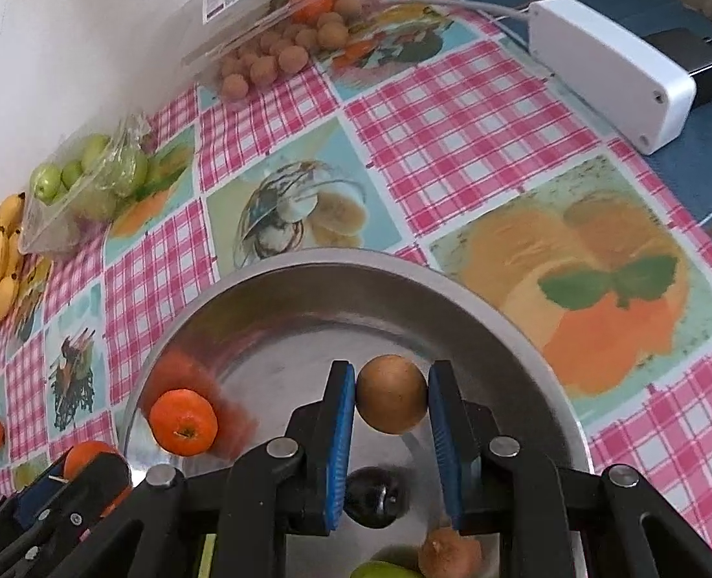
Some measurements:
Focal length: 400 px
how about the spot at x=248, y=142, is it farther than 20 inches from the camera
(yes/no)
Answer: No
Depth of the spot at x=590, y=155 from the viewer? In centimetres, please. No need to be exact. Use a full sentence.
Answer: The range from the camera to the spot at x=590, y=155 is 18 centimetres.
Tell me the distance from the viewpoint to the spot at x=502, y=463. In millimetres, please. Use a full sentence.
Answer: From the lens, the spot at x=502, y=463 is about 71 millimetres away.
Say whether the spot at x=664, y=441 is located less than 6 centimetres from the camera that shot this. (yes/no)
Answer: No
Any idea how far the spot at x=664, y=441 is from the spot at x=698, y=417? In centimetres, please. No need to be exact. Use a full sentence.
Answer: The spot at x=664, y=441 and the spot at x=698, y=417 sit about 2 centimetres from each other.
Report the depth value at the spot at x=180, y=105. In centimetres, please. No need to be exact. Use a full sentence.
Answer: Relative to the camera, the spot at x=180, y=105 sits at a depth of 38 centimetres.
